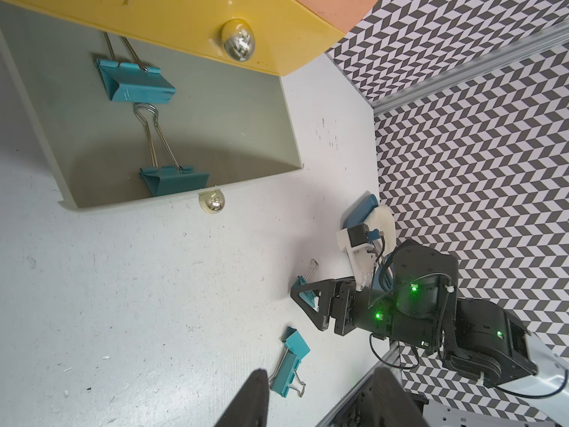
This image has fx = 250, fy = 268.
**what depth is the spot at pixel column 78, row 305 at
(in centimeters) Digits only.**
21.4

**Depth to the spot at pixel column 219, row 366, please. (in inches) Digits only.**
11.6

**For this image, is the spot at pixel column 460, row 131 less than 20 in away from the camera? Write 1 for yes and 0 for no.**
0

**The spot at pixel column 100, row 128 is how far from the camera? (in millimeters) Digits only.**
238

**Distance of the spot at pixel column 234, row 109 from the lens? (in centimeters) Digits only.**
30.1

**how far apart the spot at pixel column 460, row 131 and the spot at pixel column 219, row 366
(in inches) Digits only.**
32.2

